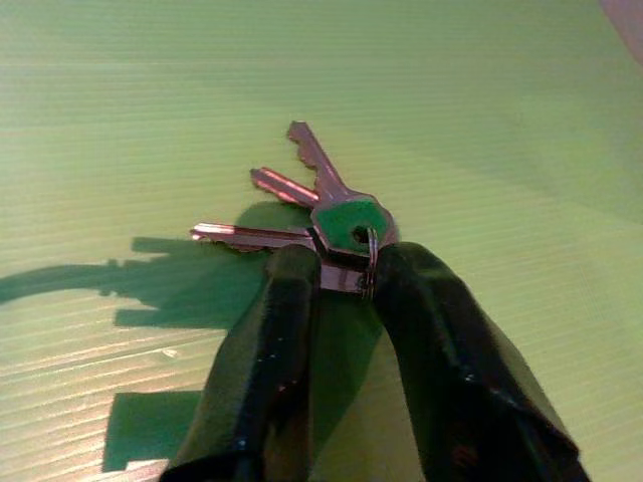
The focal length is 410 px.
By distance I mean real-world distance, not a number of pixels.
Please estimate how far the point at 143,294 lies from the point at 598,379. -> Around 13.8 centimeters
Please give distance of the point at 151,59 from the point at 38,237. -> Around 6.6 centimeters
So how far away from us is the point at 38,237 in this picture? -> Around 10.1 centimeters
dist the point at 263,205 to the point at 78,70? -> Around 7.1 centimeters
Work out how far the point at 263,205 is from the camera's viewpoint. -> Around 11.8 centimeters
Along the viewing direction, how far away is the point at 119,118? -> Around 11.9 centimeters
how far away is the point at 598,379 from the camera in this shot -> Around 12.7 centimeters
